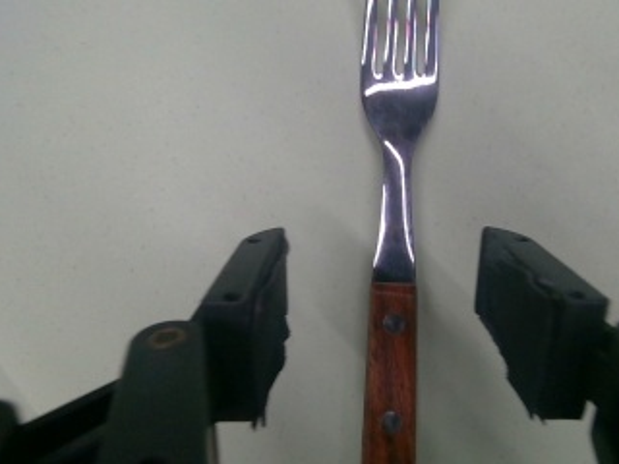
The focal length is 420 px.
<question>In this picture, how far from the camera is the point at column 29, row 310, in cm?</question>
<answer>14.8 cm.</answer>
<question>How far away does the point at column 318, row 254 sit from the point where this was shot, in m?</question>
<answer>0.132 m.</answer>
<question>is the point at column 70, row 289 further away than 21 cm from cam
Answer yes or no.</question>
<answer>No.</answer>
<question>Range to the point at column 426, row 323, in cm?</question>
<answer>12.4 cm.</answer>
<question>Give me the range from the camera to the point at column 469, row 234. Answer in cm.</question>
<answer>12.4 cm.</answer>
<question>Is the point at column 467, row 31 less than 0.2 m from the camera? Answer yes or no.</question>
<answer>Yes.</answer>
